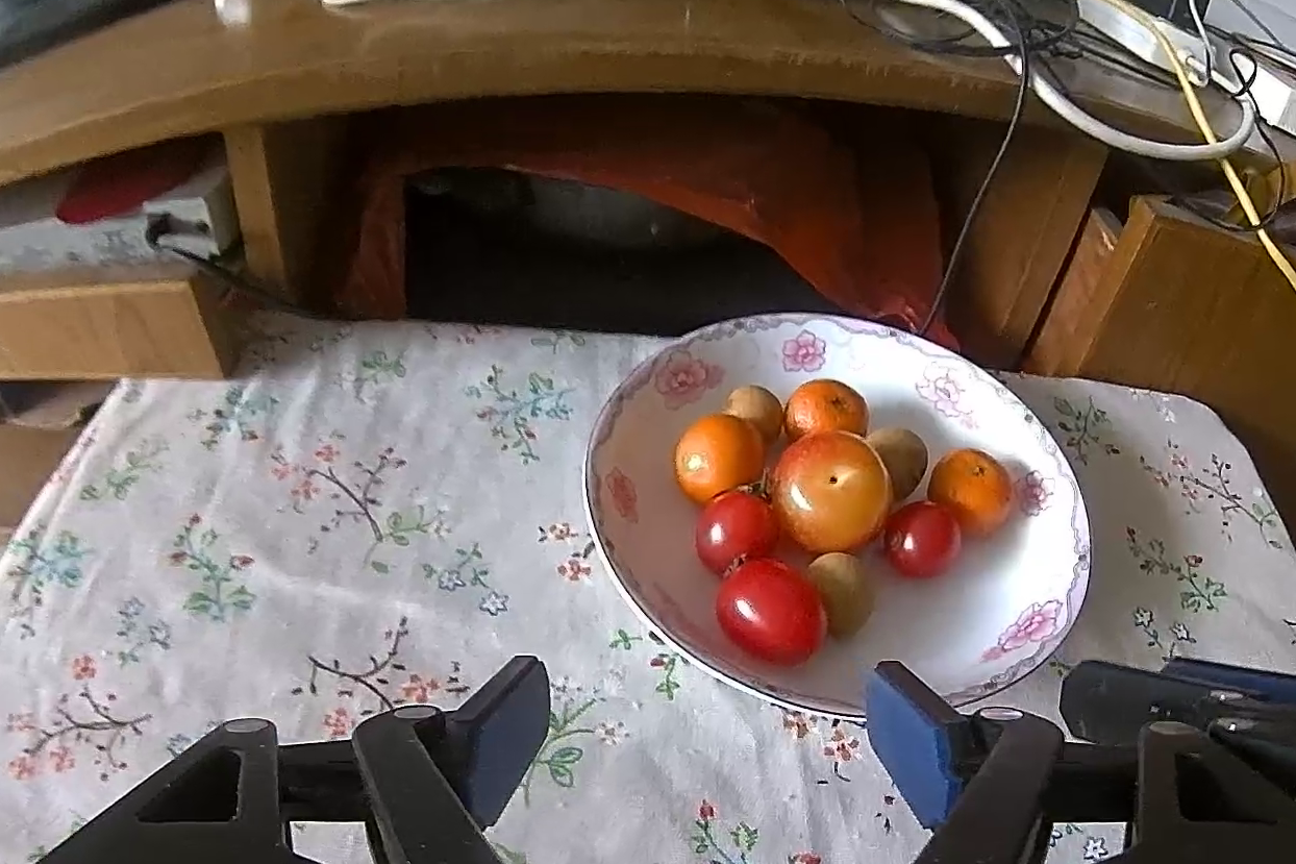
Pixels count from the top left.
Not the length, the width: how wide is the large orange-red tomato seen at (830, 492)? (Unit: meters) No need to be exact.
about 0.04 meters

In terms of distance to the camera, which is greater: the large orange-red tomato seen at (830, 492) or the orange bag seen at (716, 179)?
the orange bag

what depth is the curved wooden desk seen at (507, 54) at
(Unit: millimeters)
about 254 millimeters

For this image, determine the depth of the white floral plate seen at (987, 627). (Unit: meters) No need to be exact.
about 0.26 meters

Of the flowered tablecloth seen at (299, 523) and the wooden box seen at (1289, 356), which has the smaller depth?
the flowered tablecloth

